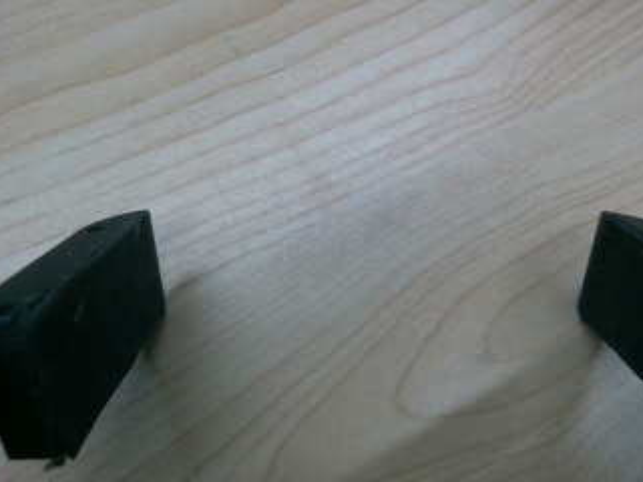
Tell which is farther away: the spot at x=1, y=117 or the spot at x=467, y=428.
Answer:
It's the spot at x=1, y=117.
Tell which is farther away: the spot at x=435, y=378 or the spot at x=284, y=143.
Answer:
It's the spot at x=284, y=143.
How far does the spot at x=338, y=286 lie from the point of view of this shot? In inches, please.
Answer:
I'd estimate 3.9 in.
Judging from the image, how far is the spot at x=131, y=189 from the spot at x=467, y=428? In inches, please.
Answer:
Roughly 3.7 in in a straight line.
